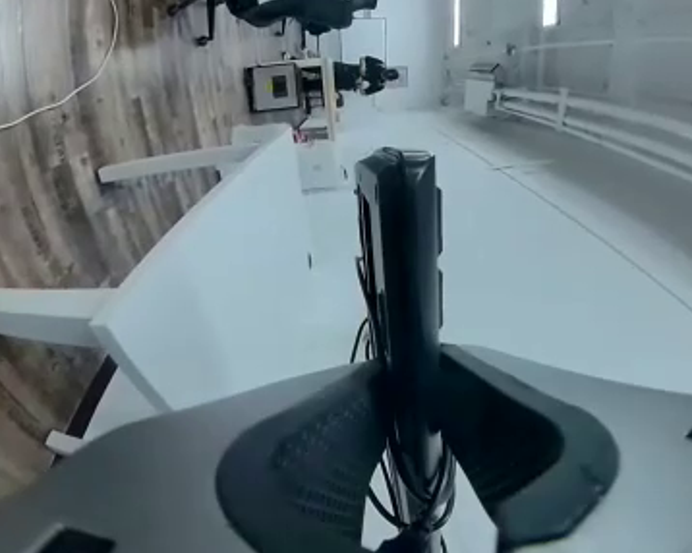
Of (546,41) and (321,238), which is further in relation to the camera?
(546,41)

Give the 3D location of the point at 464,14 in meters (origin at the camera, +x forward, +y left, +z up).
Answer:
(3.572, -1.959, 4.686)

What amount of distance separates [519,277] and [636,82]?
8.672ft

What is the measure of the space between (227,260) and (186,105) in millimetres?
1683

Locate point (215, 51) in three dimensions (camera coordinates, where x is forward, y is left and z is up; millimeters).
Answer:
(1802, 1109, 1630)

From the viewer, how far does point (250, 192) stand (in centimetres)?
59.9

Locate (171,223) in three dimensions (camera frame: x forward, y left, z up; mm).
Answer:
(1544, 968, 247)

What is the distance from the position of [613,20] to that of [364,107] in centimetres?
478.8

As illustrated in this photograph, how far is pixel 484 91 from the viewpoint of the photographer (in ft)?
10.486

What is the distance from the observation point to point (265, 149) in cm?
70.0

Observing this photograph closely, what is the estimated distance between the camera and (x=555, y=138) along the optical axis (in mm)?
2792

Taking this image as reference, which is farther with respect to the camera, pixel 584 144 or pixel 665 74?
pixel 584 144

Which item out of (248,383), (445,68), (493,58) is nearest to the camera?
(248,383)

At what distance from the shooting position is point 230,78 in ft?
7.043

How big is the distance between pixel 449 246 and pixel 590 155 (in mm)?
2414

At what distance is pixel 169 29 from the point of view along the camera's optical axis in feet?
4.017

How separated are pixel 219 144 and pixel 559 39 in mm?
3911

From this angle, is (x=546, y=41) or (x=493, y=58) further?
(x=493, y=58)

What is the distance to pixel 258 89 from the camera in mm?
2473

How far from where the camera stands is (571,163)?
6.640 feet

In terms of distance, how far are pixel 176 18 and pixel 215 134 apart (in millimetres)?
852

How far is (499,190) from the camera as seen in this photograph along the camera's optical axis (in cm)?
176.4

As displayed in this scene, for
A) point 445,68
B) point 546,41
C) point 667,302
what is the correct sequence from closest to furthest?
point 667,302 → point 546,41 → point 445,68
